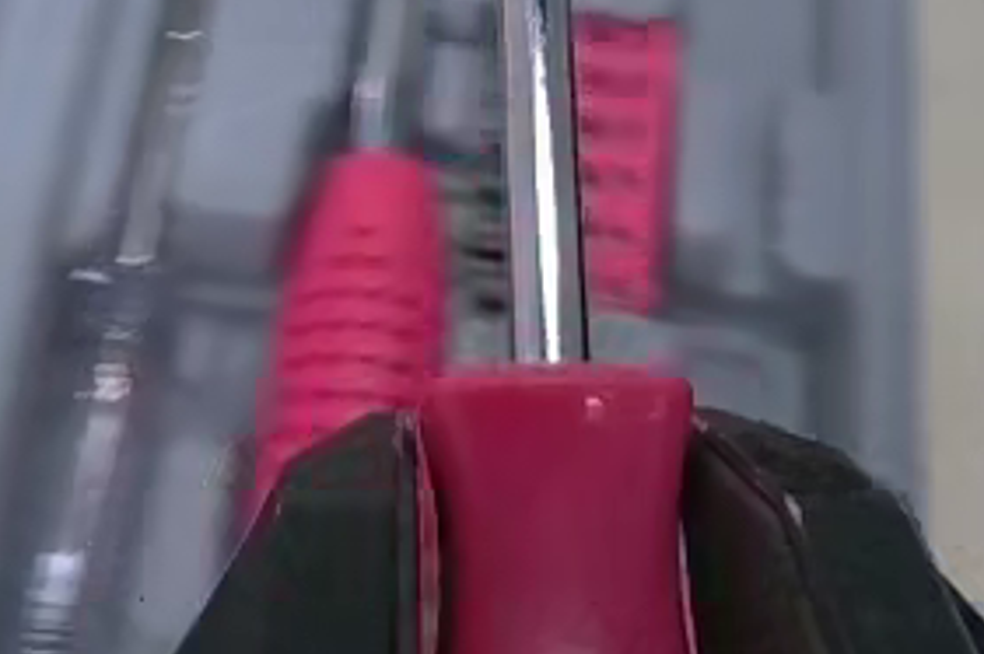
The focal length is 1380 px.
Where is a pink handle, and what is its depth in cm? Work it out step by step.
Pixel: (358, 354)
Edges: (277, 320), (442, 354)
Size in the image = sqrt((442 - 277)**2 + (354 - 320)**2) = 168 px
Actual size ~ 2.1 cm
Distance from the camera = focal length * actual size / size in the image = 1380 * 2.1 / 168 = 17.2 cm
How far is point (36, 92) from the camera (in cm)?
18.1
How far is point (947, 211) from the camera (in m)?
0.20
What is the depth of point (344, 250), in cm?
17.7
